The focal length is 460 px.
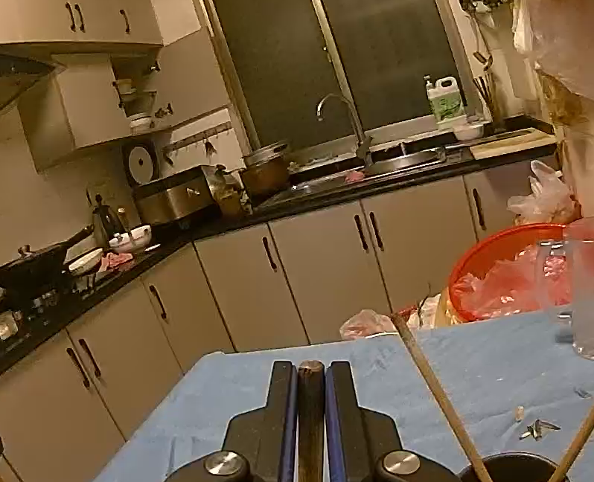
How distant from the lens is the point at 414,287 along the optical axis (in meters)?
1.63

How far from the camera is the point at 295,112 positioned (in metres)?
2.22

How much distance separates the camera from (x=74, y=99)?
5.507 ft

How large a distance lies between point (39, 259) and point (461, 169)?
4.719 feet

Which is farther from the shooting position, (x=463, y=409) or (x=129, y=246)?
(x=129, y=246)

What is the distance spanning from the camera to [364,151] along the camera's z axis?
6.232 feet

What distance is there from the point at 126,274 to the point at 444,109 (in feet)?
4.87

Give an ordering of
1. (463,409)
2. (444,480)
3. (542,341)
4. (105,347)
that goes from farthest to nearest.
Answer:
(105,347) > (542,341) > (463,409) > (444,480)

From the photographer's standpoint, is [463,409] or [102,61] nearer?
[463,409]

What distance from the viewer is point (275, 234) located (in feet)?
5.70

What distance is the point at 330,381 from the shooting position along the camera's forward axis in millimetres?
112

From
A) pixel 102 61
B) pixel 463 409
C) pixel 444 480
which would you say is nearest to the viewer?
pixel 444 480

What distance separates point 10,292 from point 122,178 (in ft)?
3.35

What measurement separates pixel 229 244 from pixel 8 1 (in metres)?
1.32

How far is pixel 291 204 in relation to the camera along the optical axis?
1.73m

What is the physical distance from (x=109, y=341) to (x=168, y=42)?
1607 millimetres

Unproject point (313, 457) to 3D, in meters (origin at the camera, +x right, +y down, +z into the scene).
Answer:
(0.004, 0.058, 0.112)

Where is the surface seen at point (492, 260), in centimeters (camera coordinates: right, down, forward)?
(43.3, 4.2, 95.2)

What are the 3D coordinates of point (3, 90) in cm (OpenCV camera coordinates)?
(-102.4, -53.3, 129.8)

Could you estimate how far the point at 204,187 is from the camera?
186.7 centimetres

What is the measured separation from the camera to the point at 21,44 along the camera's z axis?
52.82 inches

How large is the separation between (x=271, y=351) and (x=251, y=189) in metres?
1.42

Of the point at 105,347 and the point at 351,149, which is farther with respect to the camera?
the point at 351,149
